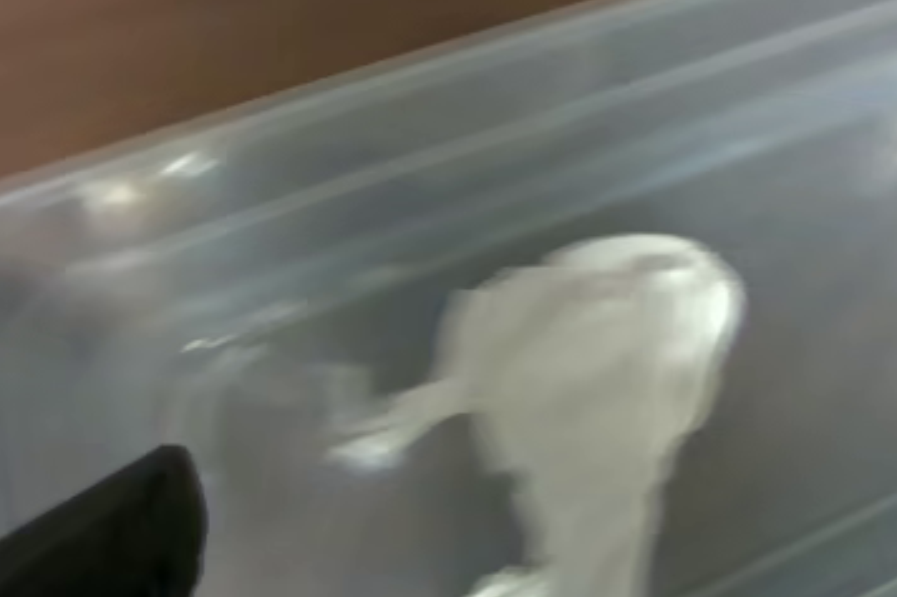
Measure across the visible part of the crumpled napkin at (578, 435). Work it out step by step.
Actual size ≈ 7.3 cm
Edge pixels: (424, 385), (671, 466)
Size in the image = √((671 − 424)² + (466 − 385)²) = 260 px
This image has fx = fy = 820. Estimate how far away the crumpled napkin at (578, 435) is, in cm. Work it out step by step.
Depth = focal length × actual size / size in the image = 820 × 7.3 / 260 = 23.0 cm
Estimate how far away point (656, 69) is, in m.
0.198
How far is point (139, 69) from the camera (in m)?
0.269
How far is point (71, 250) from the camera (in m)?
0.158
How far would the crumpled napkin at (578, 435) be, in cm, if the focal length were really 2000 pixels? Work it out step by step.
Depth = focal length × actual size / size in the image = 2000 × 7.3 / 260 = 56.2 cm
